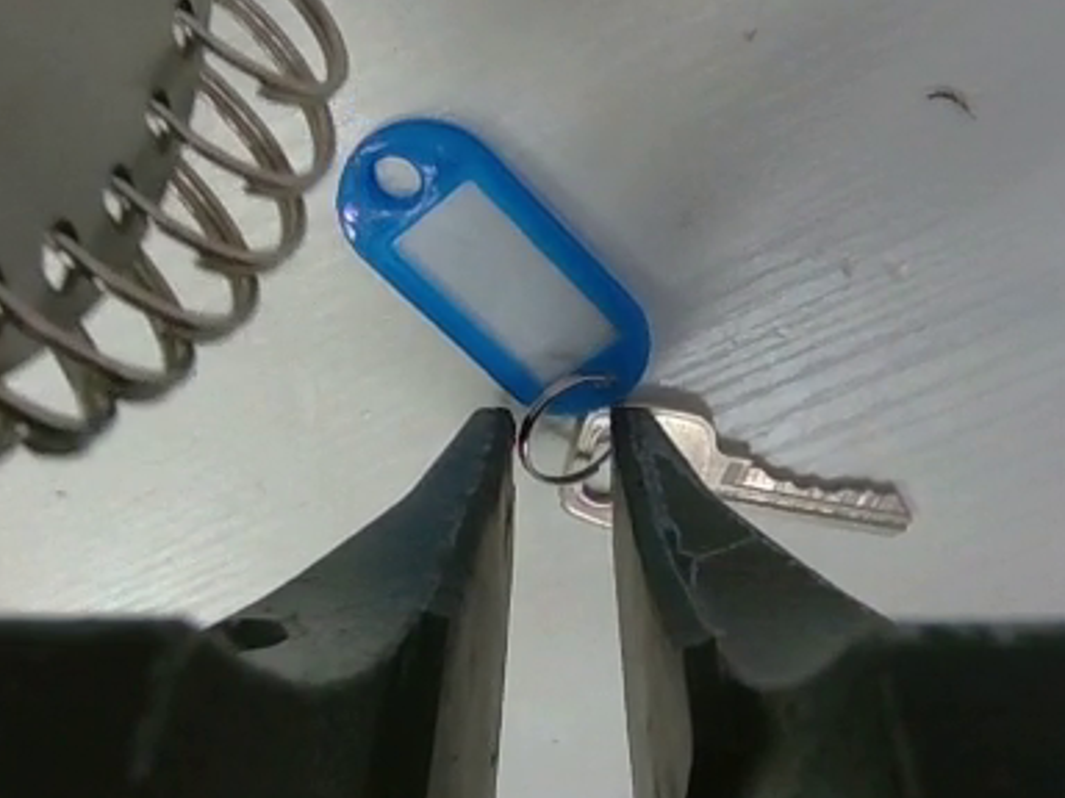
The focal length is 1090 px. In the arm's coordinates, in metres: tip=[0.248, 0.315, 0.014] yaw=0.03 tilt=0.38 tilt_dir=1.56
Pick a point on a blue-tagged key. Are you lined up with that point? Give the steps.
Blue-tagged key: at (431, 206)
Where the gripper would land: (563, 419)
Gap right in the image ~ -0.016 m
Gap up in the image ~ 0.032 m
Image right, in the arm's axes = (cos(yaw), sin(yaw)) = (cos(0.03), sin(0.03)) = (1.000, 0.030)
Image up, in the arm's axes = (-sin(yaw), cos(yaw)) = (-0.030, 1.000)
Move = gap right * image right + gap up * image up = -0.016 * (1.000, 0.030) + 0.032 * (-0.030, 1.000) = (-0.017, 0.032) m
Target = tip + move = (0.248, 0.315) + (-0.017, 0.032) = (0.231, 0.347) m
Distance to move = sqrt((-0.017)**2 + 0.032**2) = 0.036 m
Lined up (within 0.02 m)? 0.036 >= 0.02, so no
